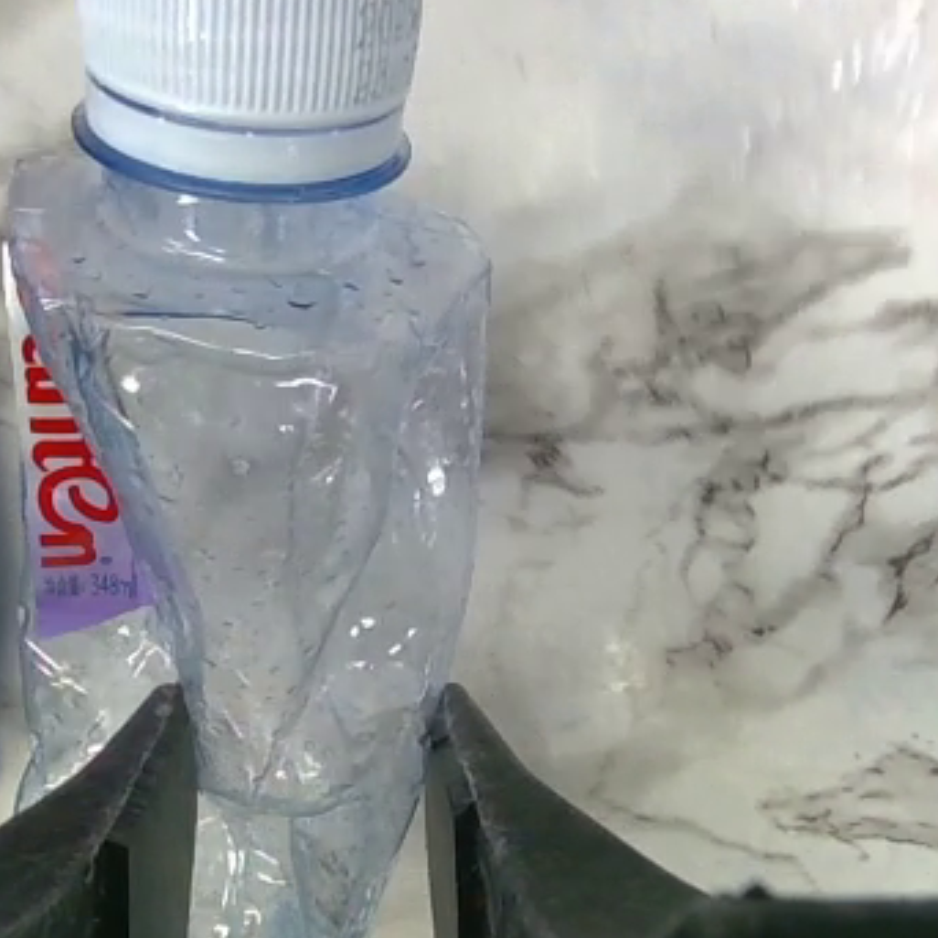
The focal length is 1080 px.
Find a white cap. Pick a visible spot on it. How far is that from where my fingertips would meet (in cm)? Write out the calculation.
Where the fingertips would meet: at (325, 714), depth: about 14.9 cm
White cap: at (253, 31), depth: about 11.7 cm
Ahead = object depth - fingertip depth = 11.7 - 14.9 = -3.2 cm
Right of the fingertips: about -0.7 cm
Down from the fingertips: about -7.9 cm
Total distance = sqrt(ahead^2 + right^2 + down^2) = sqrt((-3.2)^2 + (-0.7)^2 + (-7.9)^2) = 8.6 cm
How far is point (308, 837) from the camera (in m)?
0.155
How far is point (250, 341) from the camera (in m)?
0.133
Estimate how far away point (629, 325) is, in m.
0.188
